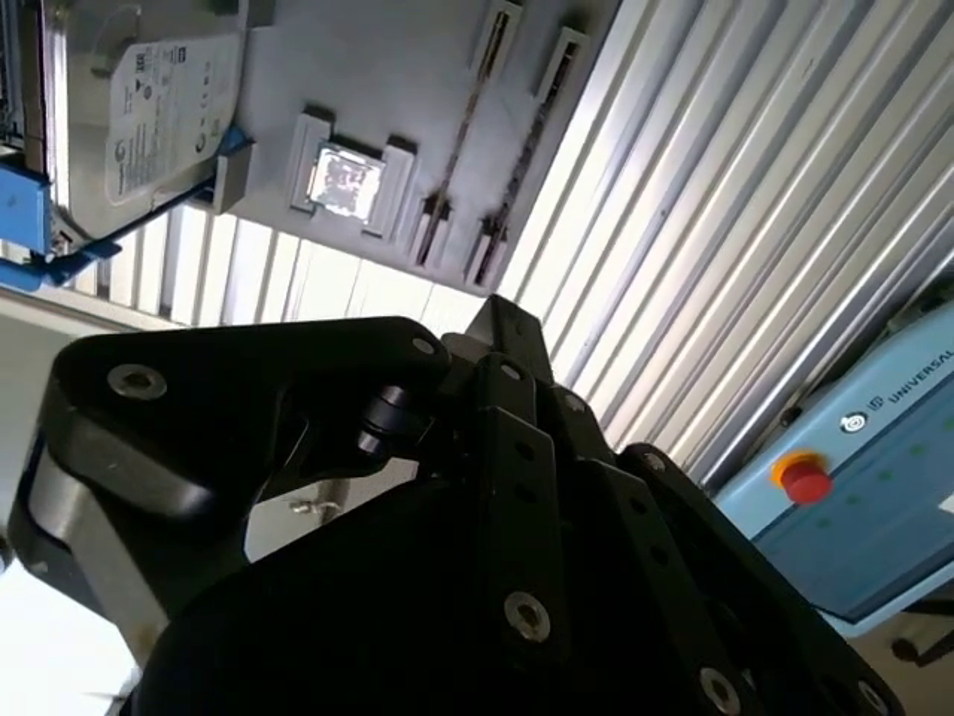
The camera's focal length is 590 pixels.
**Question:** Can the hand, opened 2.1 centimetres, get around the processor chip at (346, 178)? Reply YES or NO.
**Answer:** NO.

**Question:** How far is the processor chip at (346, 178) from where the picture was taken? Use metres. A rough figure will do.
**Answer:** 0.33 metres.

